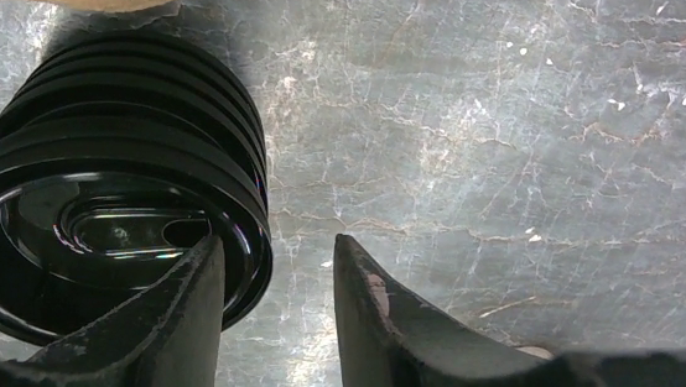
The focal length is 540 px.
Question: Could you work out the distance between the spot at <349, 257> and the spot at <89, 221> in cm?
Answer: 8.1

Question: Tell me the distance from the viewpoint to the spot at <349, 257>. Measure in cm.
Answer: 12.4

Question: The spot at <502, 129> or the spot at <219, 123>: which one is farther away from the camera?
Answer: spot at <502, 129>

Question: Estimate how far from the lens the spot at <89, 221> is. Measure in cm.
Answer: 15.1

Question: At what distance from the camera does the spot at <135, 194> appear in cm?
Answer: 14.8

